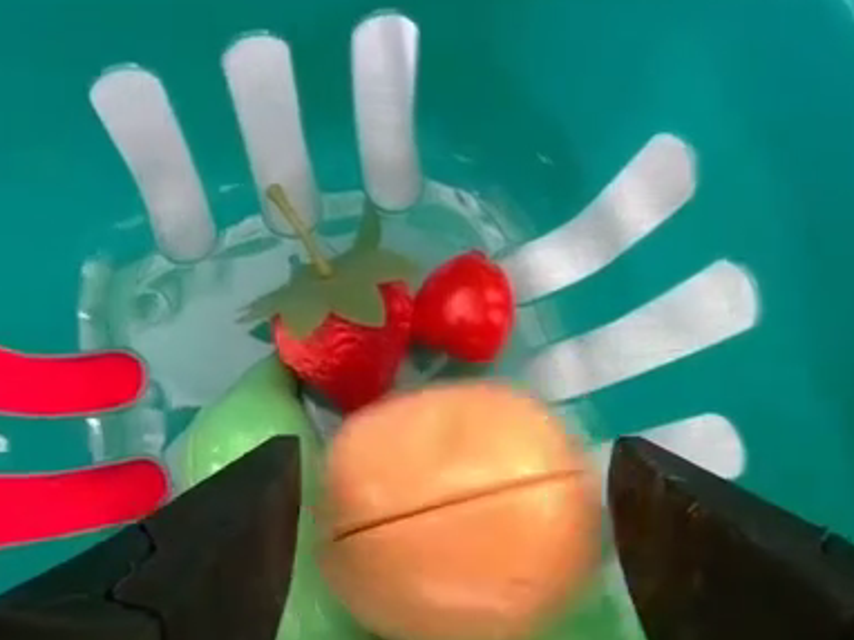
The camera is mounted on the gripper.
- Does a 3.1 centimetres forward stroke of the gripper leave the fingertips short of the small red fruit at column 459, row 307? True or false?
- True.
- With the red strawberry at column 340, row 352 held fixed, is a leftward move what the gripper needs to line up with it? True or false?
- True.
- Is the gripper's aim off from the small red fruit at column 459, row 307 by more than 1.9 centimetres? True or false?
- False.
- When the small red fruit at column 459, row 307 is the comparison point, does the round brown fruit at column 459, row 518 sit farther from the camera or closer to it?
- Closer.
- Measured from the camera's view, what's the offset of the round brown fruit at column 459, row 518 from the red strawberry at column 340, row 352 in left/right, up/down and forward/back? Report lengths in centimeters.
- 2.0 centimetres right, 2.3 centimetres down, 4.1 centimetres back.
